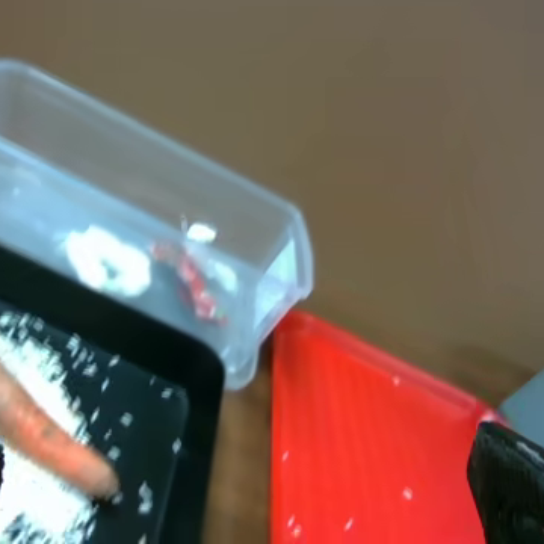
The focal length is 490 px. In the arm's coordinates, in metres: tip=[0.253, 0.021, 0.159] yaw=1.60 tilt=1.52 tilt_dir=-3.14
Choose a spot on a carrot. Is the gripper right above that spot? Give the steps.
Carrot: at (15, 416)
Going straight down, the gripper lands: below the image
Offset right in the image ≈ -0.048 m
Offset up in the image ≈ 0.113 m
Image right, in the arm's axes = (cos(yaw), sin(yaw)) = (cos(1.60), sin(1.60)) = (-0.029, 1.000)
Image up, in the arm's axes = (-sin(yaw), cos(yaw)) = (-1.000, -0.029)
Move = offset right × image right + offset up × image up = -0.048 × (-0.029, 1.000) + 0.113 × (-1.000, -0.029) = (-0.112, -0.051) m
Goal = tip + move = (0.253, 0.021) + (-0.112, -0.051) = (0.141, -0.030) m
Distance to move = √((-0.112)² + (-0.051)²) = 0.123 m
Lined up (within 0.02 m)? 0.123 ≥ 0.02, so no
